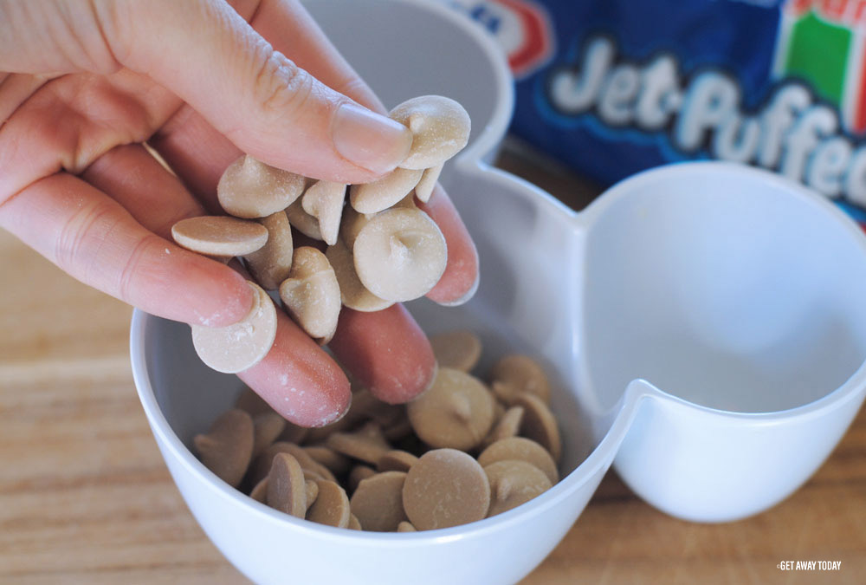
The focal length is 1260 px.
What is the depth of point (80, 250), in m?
0.265
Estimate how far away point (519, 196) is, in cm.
32.6
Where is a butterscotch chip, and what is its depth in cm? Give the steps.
Location: (219, 235)
Endpoints: (171, 232), (267, 237)
Apparent size = √((267 − 171)² + (237 − 232)²) = 96 px
Actual size ≈ 1.9 cm
Distance from the camera = focal length × actual size / apparent size = 1260 × 1.9 / 96 = 24.9 cm
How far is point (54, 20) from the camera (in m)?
0.241
